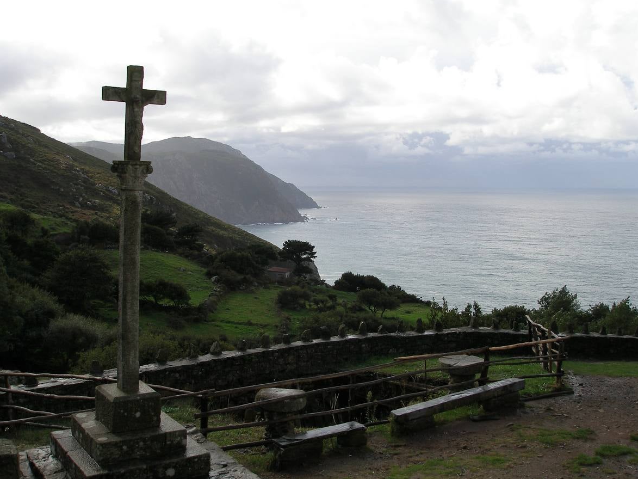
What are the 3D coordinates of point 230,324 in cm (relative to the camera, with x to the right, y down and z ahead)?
(-490, 470, 3145)

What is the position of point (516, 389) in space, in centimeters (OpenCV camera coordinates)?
(348, 264, 999)

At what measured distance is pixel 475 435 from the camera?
8.66m

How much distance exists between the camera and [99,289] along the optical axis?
102 ft

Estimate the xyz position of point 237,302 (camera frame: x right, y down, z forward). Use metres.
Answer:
(-5.39, 4.19, 37.41)

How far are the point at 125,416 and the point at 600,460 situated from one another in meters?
6.08

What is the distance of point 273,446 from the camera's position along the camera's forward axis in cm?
782

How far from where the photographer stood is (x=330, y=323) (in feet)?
104

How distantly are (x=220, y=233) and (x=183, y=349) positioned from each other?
197 feet

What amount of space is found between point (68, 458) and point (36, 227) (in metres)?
39.1

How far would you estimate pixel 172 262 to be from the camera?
43429mm

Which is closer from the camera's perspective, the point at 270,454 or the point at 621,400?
the point at 270,454

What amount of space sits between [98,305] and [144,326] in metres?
7.20

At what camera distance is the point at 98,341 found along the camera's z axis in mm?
18924

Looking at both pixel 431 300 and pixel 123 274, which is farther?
pixel 431 300

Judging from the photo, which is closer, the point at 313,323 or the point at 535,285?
the point at 313,323

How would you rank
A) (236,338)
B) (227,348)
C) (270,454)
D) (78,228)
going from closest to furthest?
(270,454), (227,348), (236,338), (78,228)

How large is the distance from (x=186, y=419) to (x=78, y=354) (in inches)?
433

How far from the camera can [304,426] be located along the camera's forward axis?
38.1ft

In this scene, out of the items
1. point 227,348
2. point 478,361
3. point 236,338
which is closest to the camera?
point 478,361

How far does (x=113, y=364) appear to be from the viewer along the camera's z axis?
45.7ft

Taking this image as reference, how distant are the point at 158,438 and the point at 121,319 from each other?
1279mm

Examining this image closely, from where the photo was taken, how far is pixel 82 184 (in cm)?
6685
